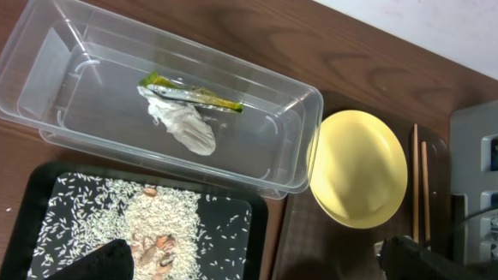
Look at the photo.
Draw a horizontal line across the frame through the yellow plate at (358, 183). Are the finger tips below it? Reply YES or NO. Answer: YES.
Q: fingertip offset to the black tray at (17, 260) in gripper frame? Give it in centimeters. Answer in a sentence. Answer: The displacement from the fingertips to the black tray at (17, 260) in the end-effector frame is 25.7 centimeters to the left, 16.3 centimeters down and 14.6 centimeters forward.
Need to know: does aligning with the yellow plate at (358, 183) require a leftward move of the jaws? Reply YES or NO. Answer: NO
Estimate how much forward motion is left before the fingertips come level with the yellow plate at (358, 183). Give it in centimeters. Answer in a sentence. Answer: Moving straight along its axis, the tool tip reaches the level of the yellow plate at (358, 183) after 31.3 centimeters.
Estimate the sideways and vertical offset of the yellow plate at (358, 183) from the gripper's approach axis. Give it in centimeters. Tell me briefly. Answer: Go 16.8 centimeters to the right and 16.8 centimeters down.
